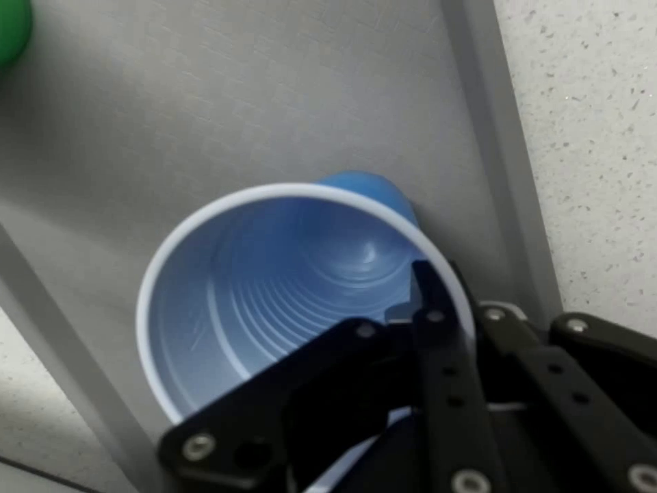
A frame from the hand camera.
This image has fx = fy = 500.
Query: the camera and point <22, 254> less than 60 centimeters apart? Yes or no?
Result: yes
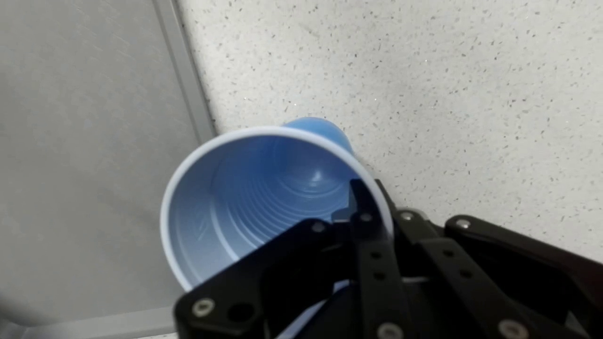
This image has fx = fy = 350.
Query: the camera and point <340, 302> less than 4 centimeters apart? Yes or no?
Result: no
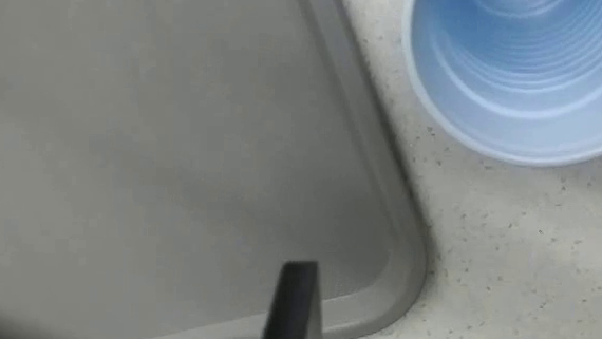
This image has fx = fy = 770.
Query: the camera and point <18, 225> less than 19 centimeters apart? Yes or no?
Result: no
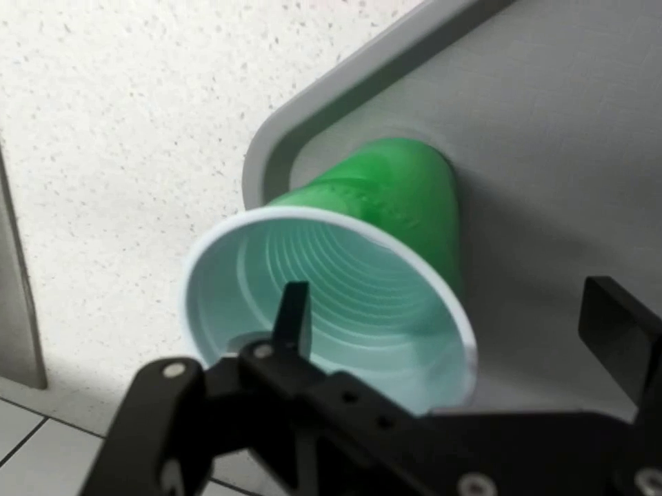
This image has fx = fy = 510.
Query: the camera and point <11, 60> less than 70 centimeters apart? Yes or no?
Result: yes
